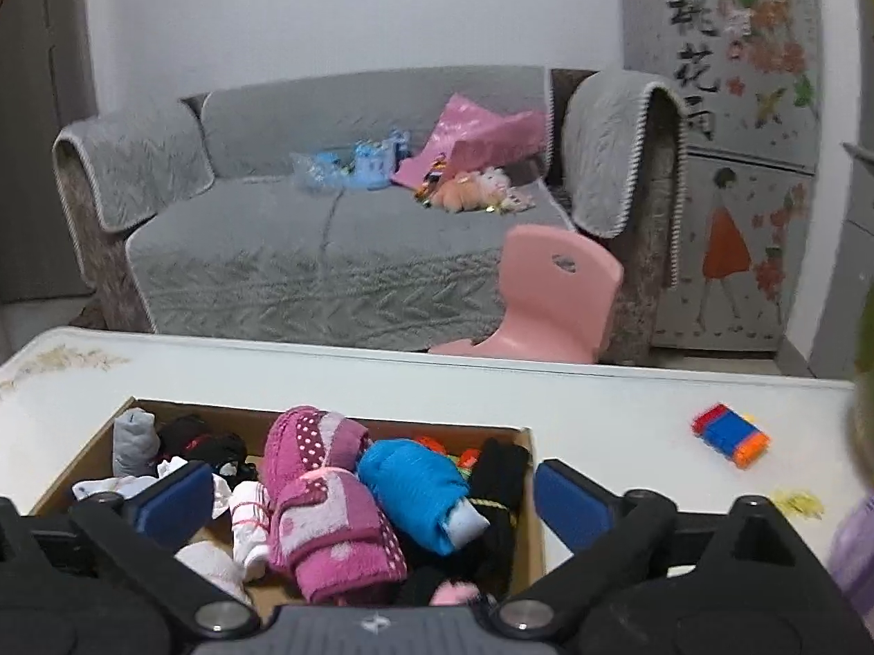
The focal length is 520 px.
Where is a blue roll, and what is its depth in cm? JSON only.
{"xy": [413, 488], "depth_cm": 25.8}
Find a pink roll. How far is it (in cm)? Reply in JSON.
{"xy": [323, 512], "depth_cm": 26.6}
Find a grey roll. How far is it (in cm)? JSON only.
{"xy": [136, 440], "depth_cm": 33.9}
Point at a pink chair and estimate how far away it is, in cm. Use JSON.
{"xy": [551, 298], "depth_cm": 86.4}
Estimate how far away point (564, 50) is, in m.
1.38
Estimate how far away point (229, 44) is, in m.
1.58
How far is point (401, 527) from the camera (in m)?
0.26
